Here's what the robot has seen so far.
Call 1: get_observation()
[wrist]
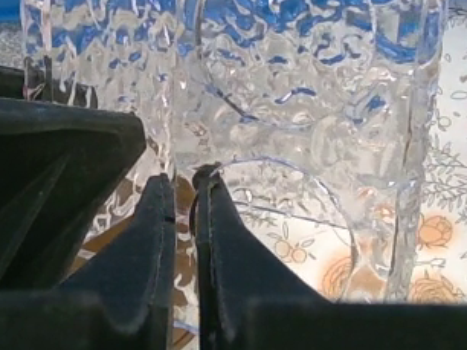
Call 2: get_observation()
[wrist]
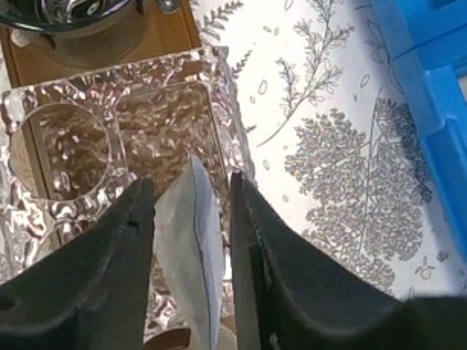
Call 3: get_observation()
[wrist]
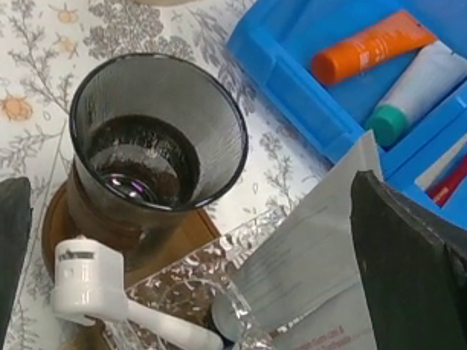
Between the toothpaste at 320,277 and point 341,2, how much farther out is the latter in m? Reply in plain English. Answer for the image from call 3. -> The depth offset of point 341,2 relative to the toothpaste at 320,277 is 0.31 meters.
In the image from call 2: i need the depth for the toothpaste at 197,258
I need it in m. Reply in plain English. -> The toothpaste at 197,258 sits 0.16 meters from the camera.
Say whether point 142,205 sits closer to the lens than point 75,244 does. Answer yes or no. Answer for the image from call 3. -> No.
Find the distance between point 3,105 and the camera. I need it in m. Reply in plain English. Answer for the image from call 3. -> The distance between the lens and point 3,105 is 0.40 meters.
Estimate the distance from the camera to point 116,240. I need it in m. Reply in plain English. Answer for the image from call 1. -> The estimated depth of point 116,240 from the camera is 0.10 meters.
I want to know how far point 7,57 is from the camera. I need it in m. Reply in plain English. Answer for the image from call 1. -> The distance from the camera to point 7,57 is 0.38 meters.
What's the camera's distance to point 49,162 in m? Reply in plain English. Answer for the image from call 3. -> The camera is separated from point 49,162 by 0.39 meters.
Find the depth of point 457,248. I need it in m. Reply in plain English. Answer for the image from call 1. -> Point 457,248 is at a depth of 0.36 meters.
